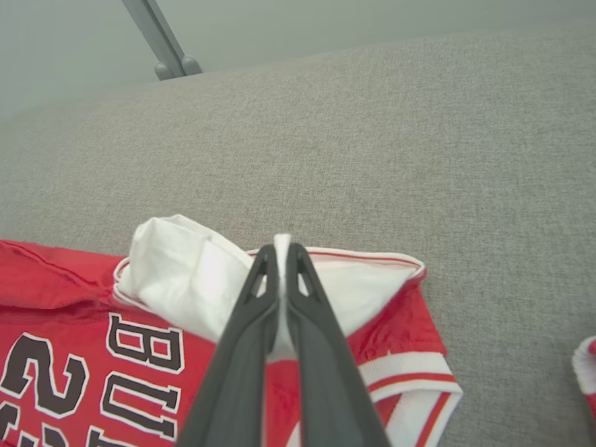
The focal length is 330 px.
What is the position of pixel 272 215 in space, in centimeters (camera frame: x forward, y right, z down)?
(22.5, -1.7, -0.6)

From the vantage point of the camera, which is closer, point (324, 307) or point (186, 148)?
point (324, 307)

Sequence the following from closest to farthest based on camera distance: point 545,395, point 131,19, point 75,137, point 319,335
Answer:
point 319,335, point 545,395, point 75,137, point 131,19

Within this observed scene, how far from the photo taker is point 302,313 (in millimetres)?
75

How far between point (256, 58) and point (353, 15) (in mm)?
208

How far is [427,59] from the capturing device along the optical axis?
29.7 centimetres

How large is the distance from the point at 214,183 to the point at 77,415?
177mm

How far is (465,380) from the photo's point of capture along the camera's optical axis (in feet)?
0.505

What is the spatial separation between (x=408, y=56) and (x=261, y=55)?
43.8cm

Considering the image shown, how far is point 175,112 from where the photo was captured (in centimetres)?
34.2

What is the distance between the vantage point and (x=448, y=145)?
0.227m

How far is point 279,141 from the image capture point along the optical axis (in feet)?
0.878

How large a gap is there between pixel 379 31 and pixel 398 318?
0.566 meters

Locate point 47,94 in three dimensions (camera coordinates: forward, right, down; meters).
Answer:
(0.864, -0.699, -0.363)

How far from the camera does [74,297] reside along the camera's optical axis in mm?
206

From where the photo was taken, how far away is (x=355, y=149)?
243 millimetres

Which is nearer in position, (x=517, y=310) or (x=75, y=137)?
(x=517, y=310)

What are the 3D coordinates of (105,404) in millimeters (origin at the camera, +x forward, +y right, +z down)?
(184, -113, 107)

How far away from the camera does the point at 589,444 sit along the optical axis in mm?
133

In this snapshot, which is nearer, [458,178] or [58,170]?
[458,178]

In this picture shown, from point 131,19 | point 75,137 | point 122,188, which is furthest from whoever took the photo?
point 131,19

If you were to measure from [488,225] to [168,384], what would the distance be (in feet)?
0.646

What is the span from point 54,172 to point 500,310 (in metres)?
0.409
